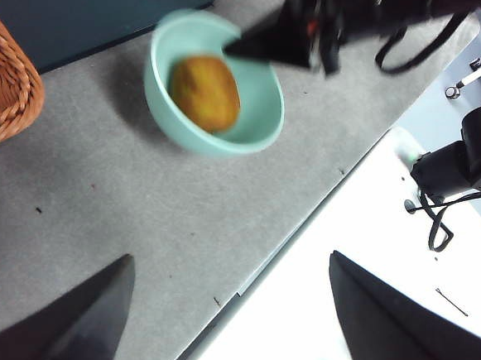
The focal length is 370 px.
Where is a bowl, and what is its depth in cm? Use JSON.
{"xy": [251, 135], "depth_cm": 35.0}
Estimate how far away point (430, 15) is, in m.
0.282
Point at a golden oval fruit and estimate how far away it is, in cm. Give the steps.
Position in the image: (204, 93)
Edge pixels: (182, 58), (231, 126)
Size in pixels = sqrt((231 - 182)^2 + (126 - 58)^2) = 84 px
Actual size ≈ 7.3 cm
Depth = focal length * actual size / size in pixels = 370 * 7.3 / 84 = 32.2 cm
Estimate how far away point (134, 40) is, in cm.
37.4
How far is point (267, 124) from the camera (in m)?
0.346
